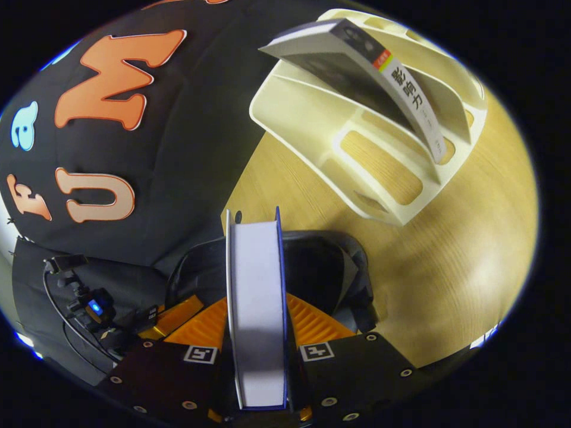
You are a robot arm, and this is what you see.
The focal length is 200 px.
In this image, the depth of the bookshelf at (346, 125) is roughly 31.6cm.
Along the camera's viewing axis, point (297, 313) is 10.9cm out.
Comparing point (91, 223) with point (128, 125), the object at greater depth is point (91, 223).
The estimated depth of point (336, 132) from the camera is 32.6cm.
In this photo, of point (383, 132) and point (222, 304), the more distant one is point (383, 132).
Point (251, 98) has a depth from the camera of 45.6cm.
